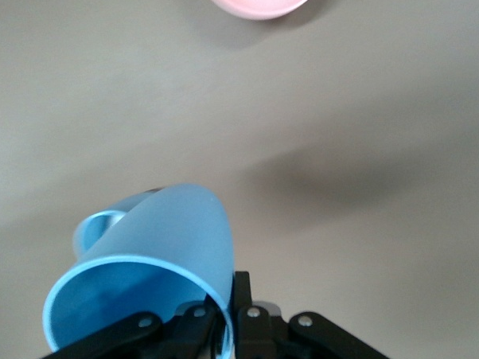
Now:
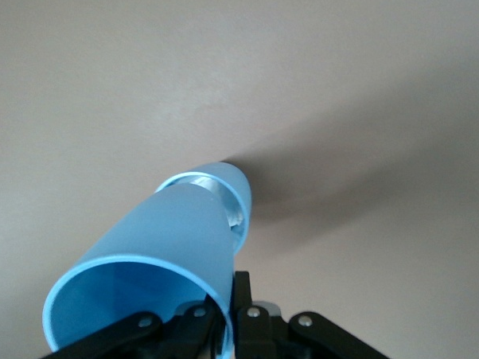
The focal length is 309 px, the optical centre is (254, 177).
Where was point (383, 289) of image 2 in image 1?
hidden
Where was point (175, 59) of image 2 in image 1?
[122, 104]
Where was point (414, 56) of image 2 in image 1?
[312, 137]
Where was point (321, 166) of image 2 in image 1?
[231, 208]
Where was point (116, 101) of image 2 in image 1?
[69, 128]
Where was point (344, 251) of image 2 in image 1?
hidden
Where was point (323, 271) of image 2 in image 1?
hidden
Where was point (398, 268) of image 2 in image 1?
[282, 294]
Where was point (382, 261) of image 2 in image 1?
[271, 287]
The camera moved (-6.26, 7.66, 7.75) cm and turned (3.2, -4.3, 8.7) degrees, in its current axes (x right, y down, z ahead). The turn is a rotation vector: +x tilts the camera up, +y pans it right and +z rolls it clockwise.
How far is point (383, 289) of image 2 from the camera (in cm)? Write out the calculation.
Match in image 1: hidden, so can't triangulate
Depth: about 35.0 cm
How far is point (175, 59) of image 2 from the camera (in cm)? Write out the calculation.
Match in image 1: (122, 104)
Lens distortion: small
Without the rotation = (122, 104) rotated by (-3.2, 4.3, -8.7) degrees = (142, 142)
Parallax in y = 142 - 59 = 83 px
Pixels from centre = 142 - 177 = -35 px
Depth = (focal length * move down - pixels from centre * move ahead) / parallax = (309 * 7.66 - (-35) * 7.75) / 83 = (2366.94 - (-271.25)) / 83 = 2638.19 / 83 = 31.8 cm
